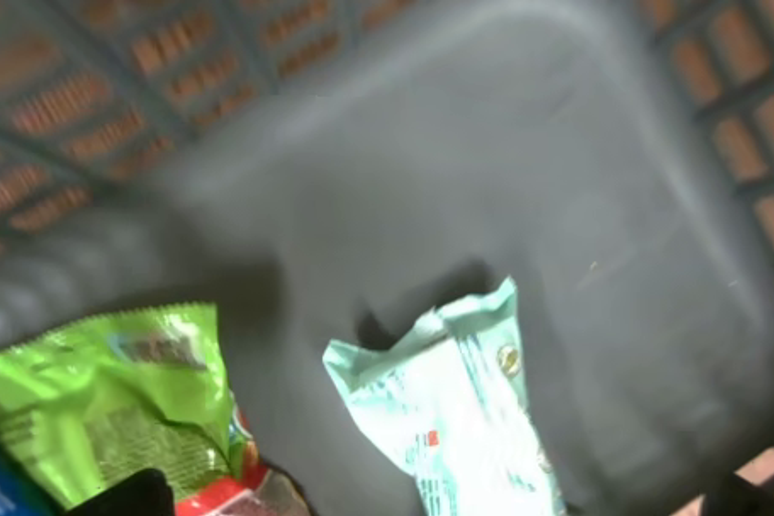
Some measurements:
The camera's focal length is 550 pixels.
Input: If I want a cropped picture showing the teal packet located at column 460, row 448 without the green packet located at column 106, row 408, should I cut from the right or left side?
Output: left
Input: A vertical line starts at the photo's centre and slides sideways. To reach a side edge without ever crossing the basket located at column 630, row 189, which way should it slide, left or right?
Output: left
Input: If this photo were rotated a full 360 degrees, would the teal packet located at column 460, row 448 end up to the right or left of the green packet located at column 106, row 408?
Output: right
